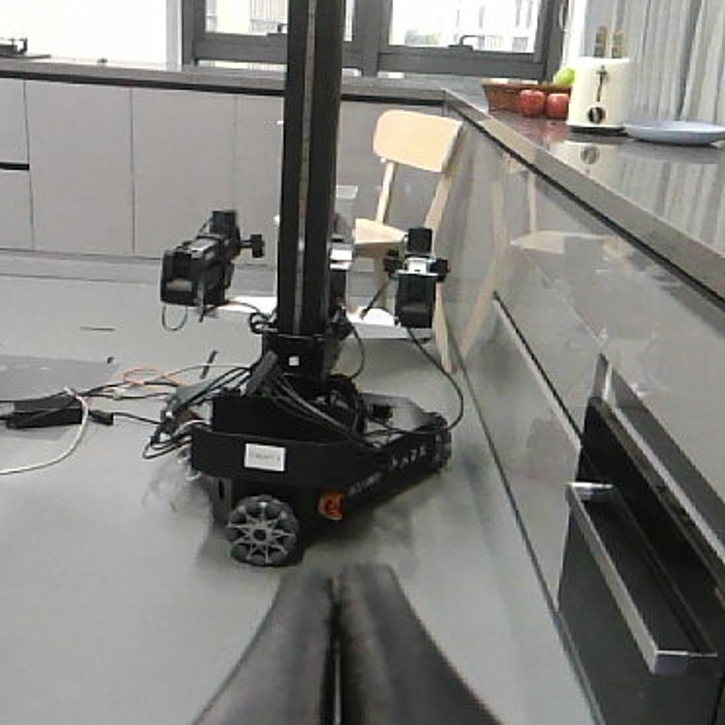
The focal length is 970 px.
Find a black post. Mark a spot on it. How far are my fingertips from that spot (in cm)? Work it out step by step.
Where the fingertips would meet: at (336, 631), depth ≈ 12.0 cm
Black post: at (311, 0), depth ≈ 192.0 cm
Forward = object depth - fingertip depth = 192.0 - 12.0 = 180.0 cm
Right of the fingertips ≈ -4.6 cm
Down from the fingertips ≈ -80.1 cm
Total distance = √(forward² + right² + down²) = √(180.0² + (-4.6)² + (-80.1)²) = 197.1 cm
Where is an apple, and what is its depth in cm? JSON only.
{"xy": [528, 98], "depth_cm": 248.7}
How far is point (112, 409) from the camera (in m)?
2.690
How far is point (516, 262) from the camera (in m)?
2.152
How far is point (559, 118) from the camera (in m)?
2.441
